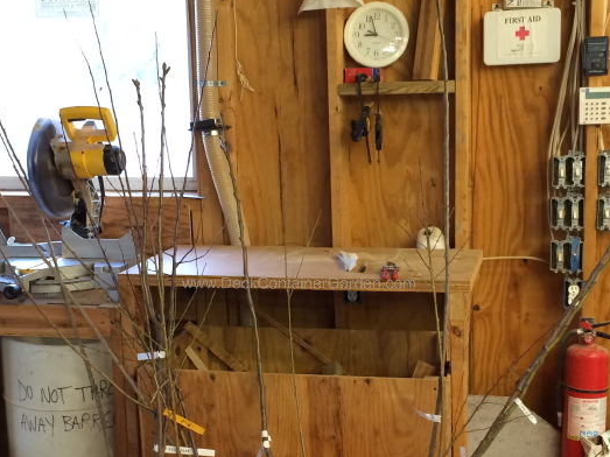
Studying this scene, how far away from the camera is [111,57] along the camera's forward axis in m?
3.25

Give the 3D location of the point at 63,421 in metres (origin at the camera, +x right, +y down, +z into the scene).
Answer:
(-0.74, 0.60, 2.66)

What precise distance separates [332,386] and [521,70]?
119 cm

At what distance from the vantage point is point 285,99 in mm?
2942

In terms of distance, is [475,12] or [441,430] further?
[475,12]

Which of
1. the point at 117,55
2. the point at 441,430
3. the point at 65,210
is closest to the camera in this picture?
the point at 441,430

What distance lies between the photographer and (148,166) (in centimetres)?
336

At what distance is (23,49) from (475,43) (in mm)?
1673

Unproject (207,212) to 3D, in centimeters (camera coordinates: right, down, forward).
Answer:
(-34, -5, 304)

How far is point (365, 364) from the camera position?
286 cm

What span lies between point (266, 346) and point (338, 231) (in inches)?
18.0

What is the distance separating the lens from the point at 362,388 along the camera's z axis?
234 centimetres

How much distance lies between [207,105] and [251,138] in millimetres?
191

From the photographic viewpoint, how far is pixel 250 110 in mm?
2971

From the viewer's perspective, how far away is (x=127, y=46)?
10.6 ft

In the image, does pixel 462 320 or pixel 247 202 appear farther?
pixel 247 202

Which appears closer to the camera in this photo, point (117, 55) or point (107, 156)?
point (107, 156)

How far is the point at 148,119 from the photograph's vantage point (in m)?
3.25

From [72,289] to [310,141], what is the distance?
914 millimetres

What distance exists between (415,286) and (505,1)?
3.38 ft

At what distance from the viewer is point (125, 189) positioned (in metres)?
2.16

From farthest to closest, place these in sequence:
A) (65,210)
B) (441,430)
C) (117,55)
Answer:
(117,55) → (65,210) → (441,430)

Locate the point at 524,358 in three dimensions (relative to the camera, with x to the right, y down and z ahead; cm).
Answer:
(73, 43, 290)
